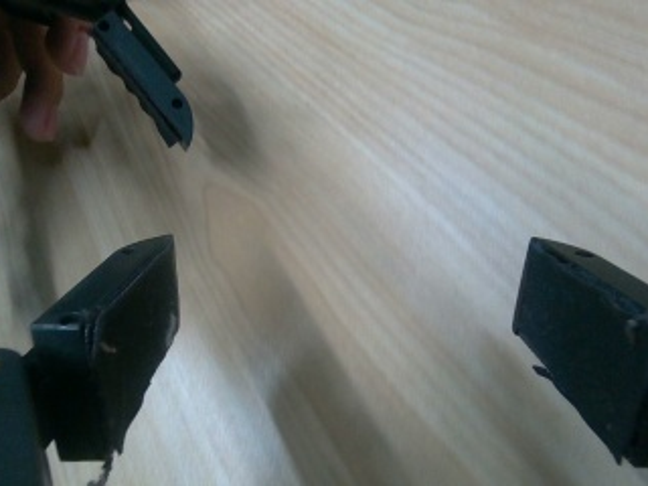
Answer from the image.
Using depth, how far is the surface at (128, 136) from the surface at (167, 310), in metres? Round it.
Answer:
0.13 m.
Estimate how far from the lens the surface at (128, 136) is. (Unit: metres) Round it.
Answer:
0.19 m.
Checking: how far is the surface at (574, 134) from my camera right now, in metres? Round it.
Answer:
0.14 m.
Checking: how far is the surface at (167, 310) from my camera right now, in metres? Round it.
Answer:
0.09 m.
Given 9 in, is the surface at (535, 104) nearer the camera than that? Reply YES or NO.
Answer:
YES.
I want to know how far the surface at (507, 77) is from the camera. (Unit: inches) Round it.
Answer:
6 in.
